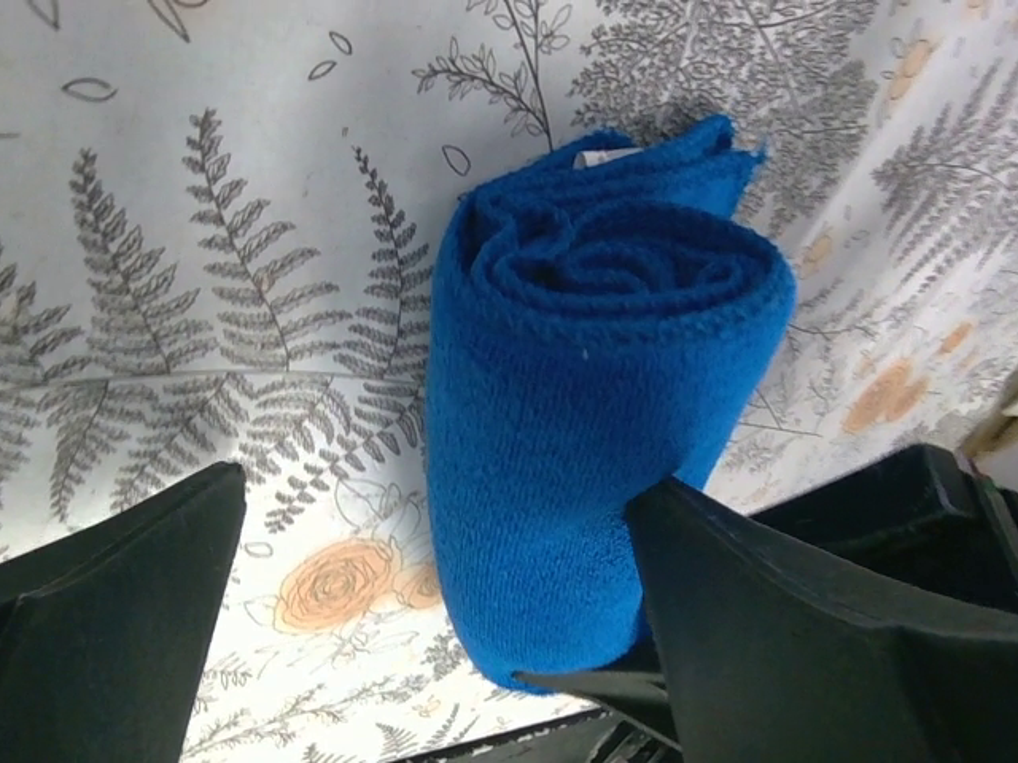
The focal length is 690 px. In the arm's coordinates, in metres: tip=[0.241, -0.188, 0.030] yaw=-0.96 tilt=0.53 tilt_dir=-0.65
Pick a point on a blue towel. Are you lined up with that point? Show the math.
Blue towel: pixel (613, 298)
Spot straight below the gripper: (432, 477)
Error right in the image: about 0.029 m
Error up in the image: about 0.046 m
Image right, in the arm's axes = (cos(yaw), sin(yaw)) = (cos(-0.96), sin(-0.96)) = (0.574, -0.819)
Image up, in the arm's axes = (-sin(yaw), cos(yaw)) = (0.819, 0.574)
Move = error right * image right + error up * image up = 0.029 * (0.574, -0.819) + 0.046 * (0.819, 0.574) = (0.054, 0.003) m
Goal = tip + move = (0.241, -0.188) + (0.054, 0.003) = (0.295, -0.185) m
Distance to move = sqrt(0.054^2 + 0.003^2) = 0.054 m
Lined up (within 0.02 m)? 0.054 >= 0.02, so no
